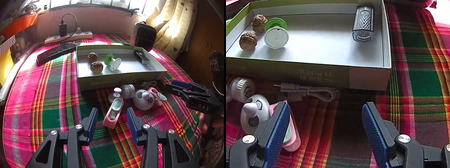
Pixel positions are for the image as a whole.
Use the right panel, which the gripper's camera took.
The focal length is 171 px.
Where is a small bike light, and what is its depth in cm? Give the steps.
Location: (363, 27)
Endpoints: (353, 23), (373, 23)
Size in pixels = 373 - 353 = 20 px
True size: about 2.5 cm
Depth = focal length * true size / size in pixels = 171 * 2.5 / 20 = 21.4 cm
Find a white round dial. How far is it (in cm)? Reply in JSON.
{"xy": [242, 89], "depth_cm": 16.2}
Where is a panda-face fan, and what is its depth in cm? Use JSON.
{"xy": [255, 113], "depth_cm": 14.3}
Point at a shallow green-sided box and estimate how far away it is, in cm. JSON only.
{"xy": [298, 71], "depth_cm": 16.6}
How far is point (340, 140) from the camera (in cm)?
13.8
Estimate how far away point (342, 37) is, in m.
0.230
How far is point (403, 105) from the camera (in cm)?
15.0
